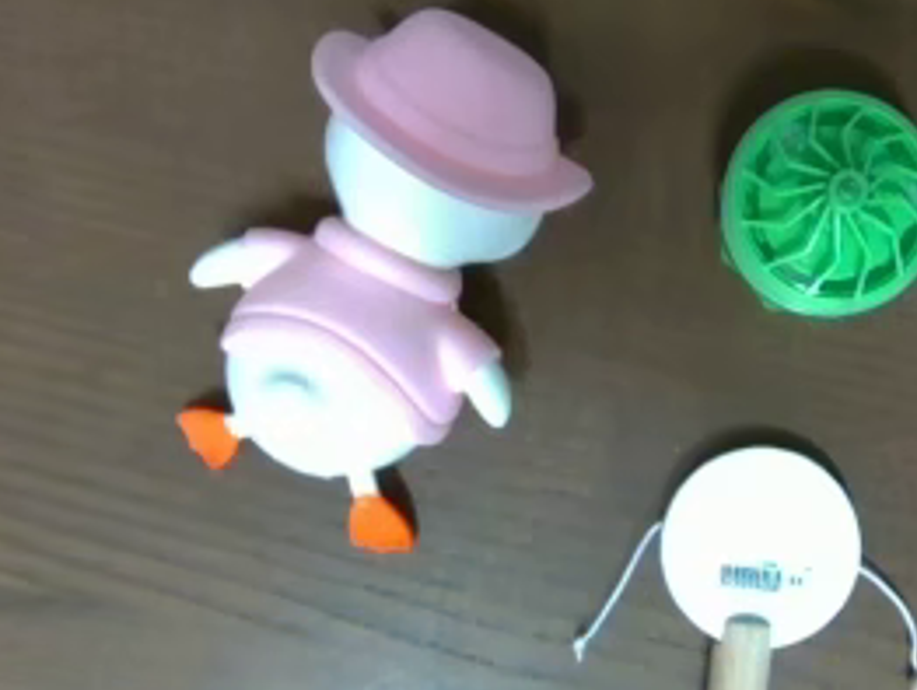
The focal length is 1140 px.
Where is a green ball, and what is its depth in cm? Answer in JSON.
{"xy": [834, 197], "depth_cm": 25.6}
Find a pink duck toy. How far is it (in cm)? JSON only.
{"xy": [358, 366], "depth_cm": 24.1}
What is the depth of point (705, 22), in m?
0.283
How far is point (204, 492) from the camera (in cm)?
28.9
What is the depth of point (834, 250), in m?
0.258
